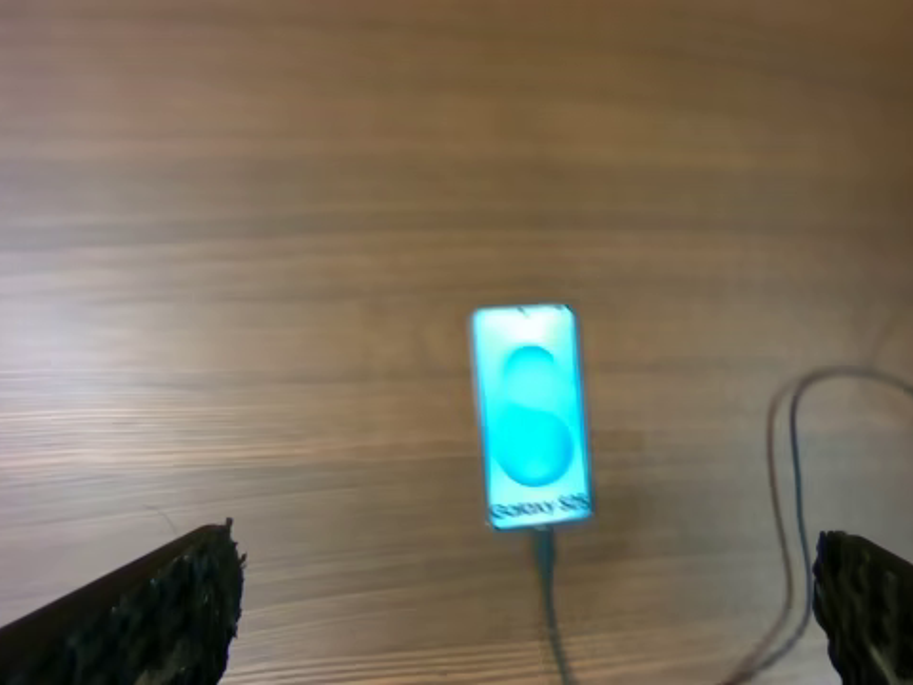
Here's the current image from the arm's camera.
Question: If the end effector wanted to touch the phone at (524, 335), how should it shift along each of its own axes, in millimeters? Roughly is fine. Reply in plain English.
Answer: Go 11 millimetres to the left, 106 millimetres down and 306 millimetres forward.

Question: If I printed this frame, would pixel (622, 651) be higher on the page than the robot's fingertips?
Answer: No.

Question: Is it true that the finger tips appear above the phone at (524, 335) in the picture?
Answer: No.

